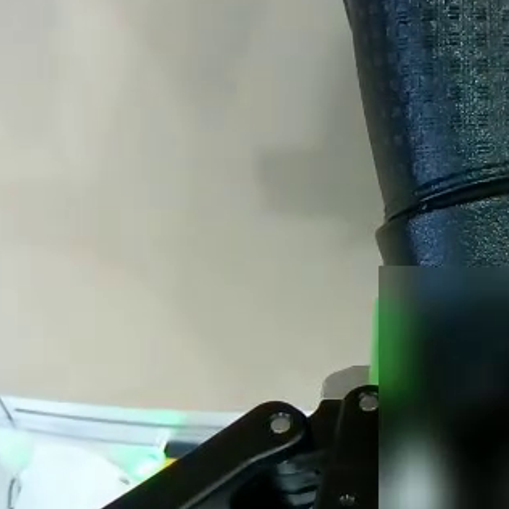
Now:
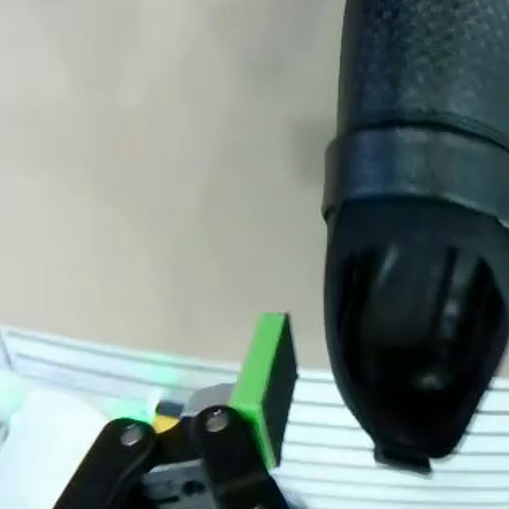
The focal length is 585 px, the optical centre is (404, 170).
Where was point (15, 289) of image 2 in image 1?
out of view
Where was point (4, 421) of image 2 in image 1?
[15, 477]
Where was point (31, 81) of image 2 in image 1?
out of view
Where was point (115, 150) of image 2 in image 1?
[64, 198]
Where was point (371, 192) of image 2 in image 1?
moved
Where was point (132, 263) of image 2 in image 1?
[105, 319]
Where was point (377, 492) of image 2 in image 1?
hidden
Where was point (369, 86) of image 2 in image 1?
moved
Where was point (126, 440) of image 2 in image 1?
on the gripper
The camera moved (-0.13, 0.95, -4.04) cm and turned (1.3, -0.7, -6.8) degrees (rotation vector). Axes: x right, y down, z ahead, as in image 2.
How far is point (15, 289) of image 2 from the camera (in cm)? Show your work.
Match in image 1: out of view, so can't triangulate
Depth by eye ≈ 30.4 cm
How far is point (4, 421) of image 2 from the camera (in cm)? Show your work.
Match in image 1: (15, 477)
Lens distortion: too large to triangulate
Depth by eye ≈ 54.1 cm
